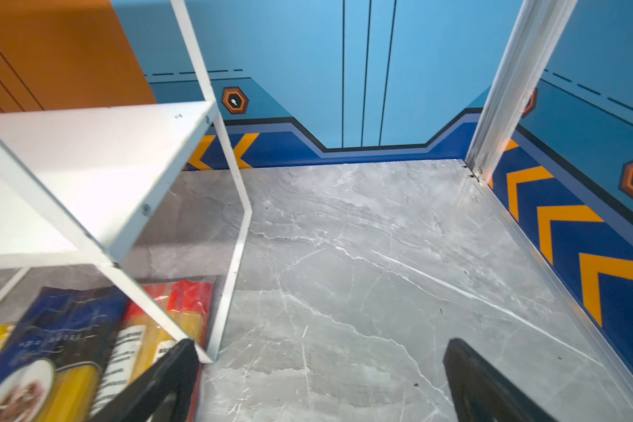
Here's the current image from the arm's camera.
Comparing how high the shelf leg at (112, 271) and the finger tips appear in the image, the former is higher.
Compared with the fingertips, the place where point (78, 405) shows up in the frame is lower.
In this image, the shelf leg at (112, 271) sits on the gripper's left.
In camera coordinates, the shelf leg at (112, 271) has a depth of 13.8cm.
